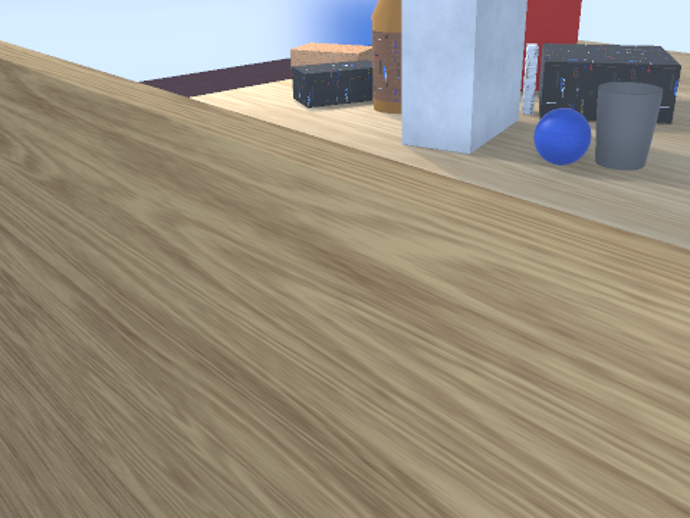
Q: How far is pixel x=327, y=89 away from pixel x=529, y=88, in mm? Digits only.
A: 269
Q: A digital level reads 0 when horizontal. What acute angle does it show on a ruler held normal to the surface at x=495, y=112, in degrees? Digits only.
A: 0
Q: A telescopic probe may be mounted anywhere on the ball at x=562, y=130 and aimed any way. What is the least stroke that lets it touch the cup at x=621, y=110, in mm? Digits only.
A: 7
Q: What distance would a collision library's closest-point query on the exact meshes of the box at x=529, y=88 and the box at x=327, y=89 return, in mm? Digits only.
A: 193
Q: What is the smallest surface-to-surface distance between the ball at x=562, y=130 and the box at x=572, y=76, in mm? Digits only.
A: 150
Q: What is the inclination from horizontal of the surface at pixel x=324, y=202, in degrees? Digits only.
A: 90
